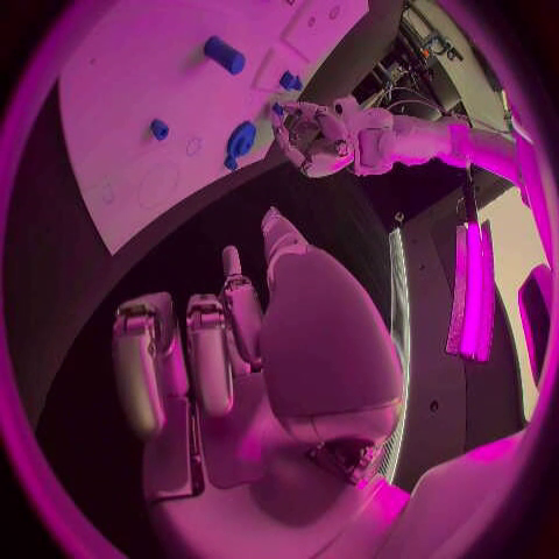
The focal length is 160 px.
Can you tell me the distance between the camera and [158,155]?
127 mm

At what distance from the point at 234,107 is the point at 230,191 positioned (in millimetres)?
246

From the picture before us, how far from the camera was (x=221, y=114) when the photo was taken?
15.9cm

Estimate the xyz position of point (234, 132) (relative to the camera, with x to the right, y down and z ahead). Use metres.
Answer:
(-0.067, -0.194, 0.208)

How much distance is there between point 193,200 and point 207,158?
112 millimetres

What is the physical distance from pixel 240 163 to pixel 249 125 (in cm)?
10.4

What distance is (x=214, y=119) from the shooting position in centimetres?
15.7

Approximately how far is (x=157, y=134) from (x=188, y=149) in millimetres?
83

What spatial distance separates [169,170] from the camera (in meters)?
0.159

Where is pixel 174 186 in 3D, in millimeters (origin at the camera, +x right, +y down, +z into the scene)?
(-152, -110, 189)

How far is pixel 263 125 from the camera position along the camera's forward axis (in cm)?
25.7

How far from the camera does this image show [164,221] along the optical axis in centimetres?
24.5

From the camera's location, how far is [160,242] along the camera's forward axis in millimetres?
267

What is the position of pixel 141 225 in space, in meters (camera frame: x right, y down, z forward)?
(-0.198, -0.064, 0.175)

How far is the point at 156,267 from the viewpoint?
0.259 meters

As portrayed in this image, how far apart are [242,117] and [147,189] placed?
167 millimetres

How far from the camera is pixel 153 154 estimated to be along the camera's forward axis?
0.389 feet
